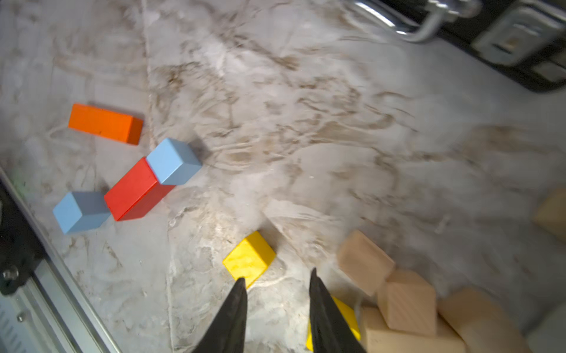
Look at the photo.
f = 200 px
[request] To place a cup beside the yellow cube located at 246,262 on the side away from the blue block located at 81,212, should it go left or right of the yellow cube located at 246,262 in the image?
[reply] Right
[request] To pan the camera from the yellow cube located at 246,262 toward the blue block located at 81,212, which way should it not turn, left or right?
[reply] Right
